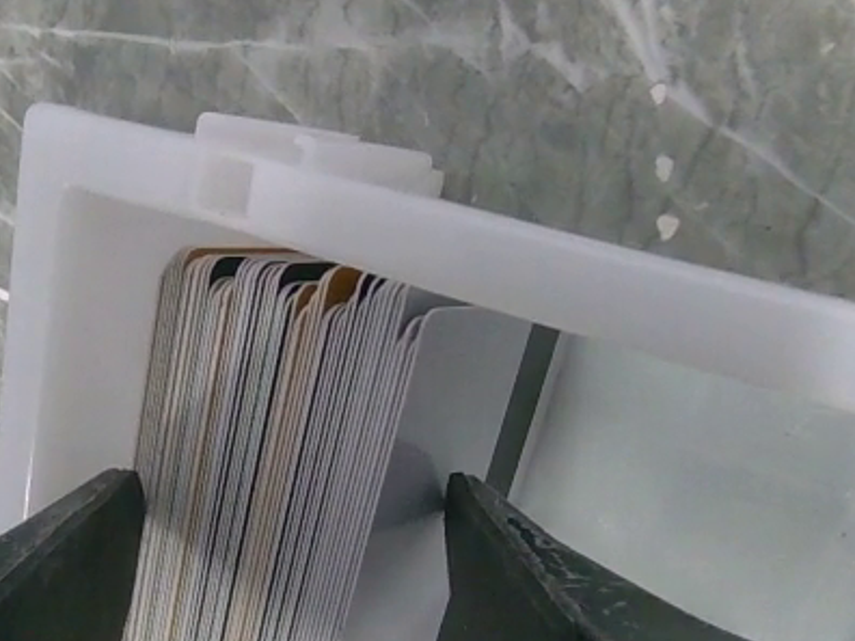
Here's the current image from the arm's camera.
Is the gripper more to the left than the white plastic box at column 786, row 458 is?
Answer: Yes
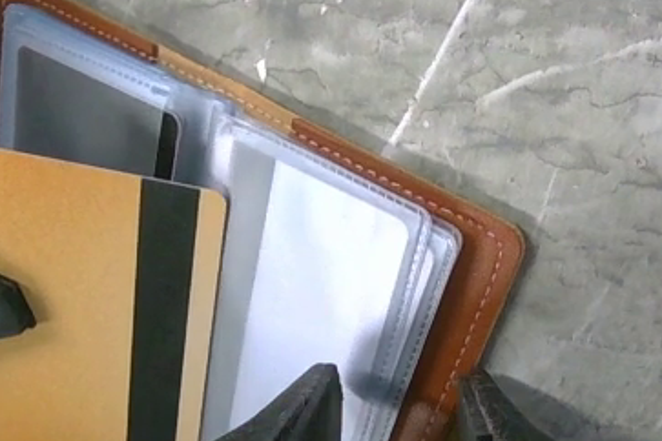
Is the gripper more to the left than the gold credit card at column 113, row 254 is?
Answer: No
